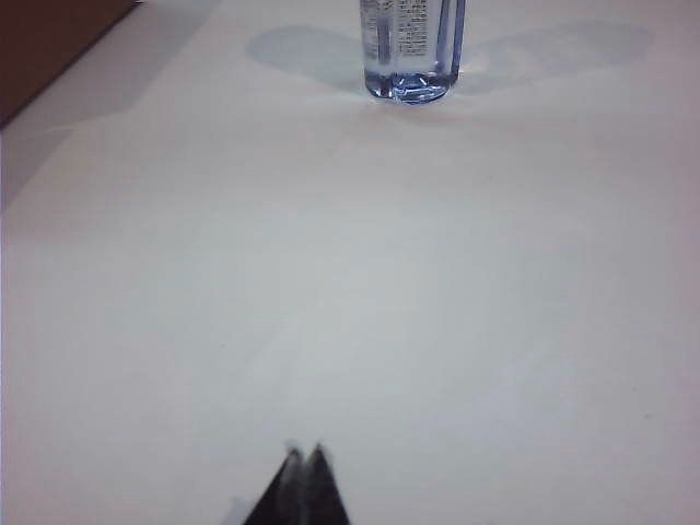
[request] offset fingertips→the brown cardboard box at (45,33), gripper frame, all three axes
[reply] left by 221 millimeters, up by 35 millimeters and forward by 322 millimeters
